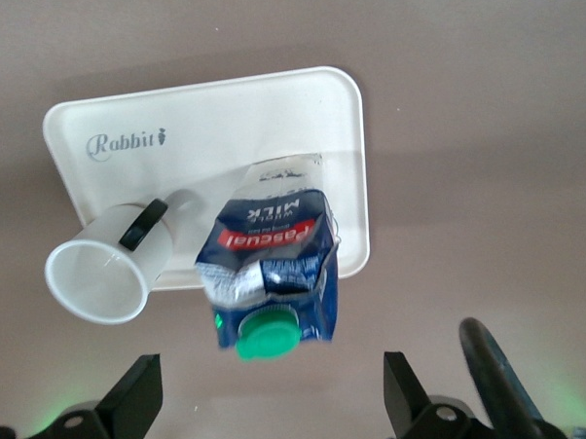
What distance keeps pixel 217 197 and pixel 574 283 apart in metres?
0.405

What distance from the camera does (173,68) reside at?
34.1cm

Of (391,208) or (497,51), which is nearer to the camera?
(497,51)

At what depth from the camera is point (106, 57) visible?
342 millimetres

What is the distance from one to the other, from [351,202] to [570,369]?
14.65 inches

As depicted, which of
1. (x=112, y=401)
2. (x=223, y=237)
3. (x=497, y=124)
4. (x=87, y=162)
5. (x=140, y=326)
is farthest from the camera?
(x=140, y=326)

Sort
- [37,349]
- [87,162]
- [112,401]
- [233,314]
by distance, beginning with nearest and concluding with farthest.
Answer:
1. [112,401]
2. [233,314]
3. [87,162]
4. [37,349]

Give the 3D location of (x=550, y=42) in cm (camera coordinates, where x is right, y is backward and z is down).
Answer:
(21.4, -30.8, -14.7)

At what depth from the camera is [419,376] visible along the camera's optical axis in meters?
0.498

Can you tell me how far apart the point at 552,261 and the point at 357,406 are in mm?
321

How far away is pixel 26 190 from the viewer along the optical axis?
413 mm

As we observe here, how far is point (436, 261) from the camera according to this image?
0.413 metres

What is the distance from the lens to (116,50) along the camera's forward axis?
33.8 cm

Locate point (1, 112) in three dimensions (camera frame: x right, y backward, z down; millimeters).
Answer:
(-289, -374, -106)

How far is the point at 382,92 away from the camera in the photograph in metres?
0.337

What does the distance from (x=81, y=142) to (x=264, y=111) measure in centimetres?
19.0

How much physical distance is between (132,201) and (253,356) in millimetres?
268

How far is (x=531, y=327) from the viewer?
445 mm

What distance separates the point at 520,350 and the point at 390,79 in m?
0.374

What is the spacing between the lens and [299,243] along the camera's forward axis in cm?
19.9

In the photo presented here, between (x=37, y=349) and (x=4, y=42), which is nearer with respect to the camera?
(x=4, y=42)

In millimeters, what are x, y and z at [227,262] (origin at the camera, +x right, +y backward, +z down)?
(-33, -189, 21)

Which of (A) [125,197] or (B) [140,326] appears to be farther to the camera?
(B) [140,326]
